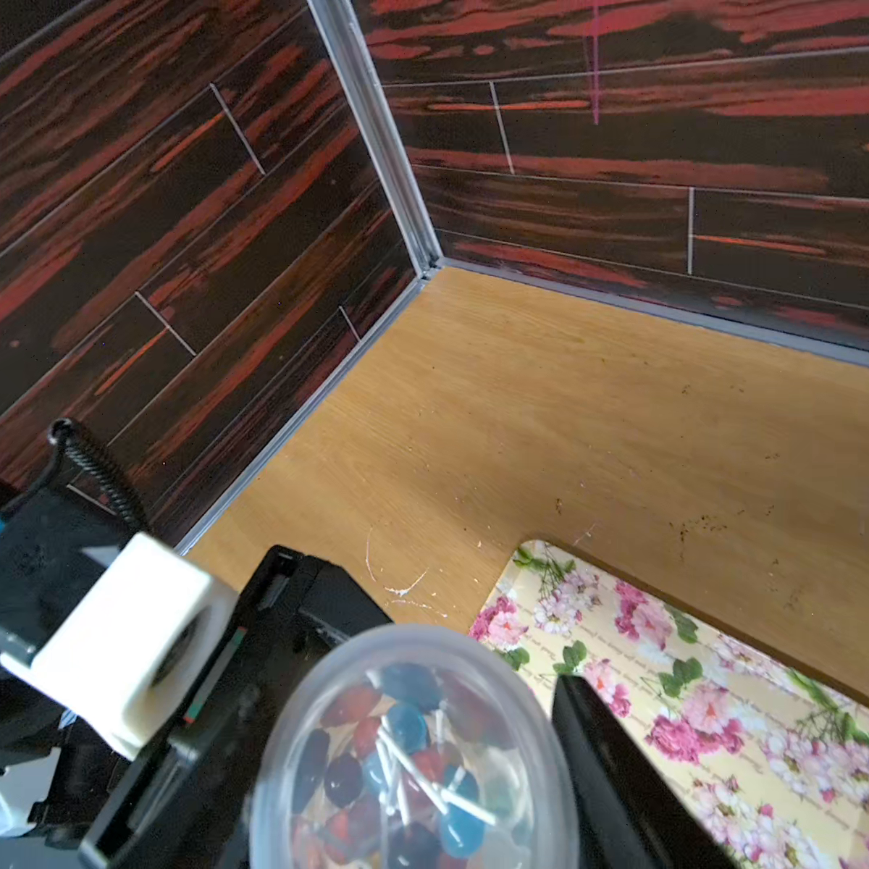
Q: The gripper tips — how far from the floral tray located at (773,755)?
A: about 15.8 inches
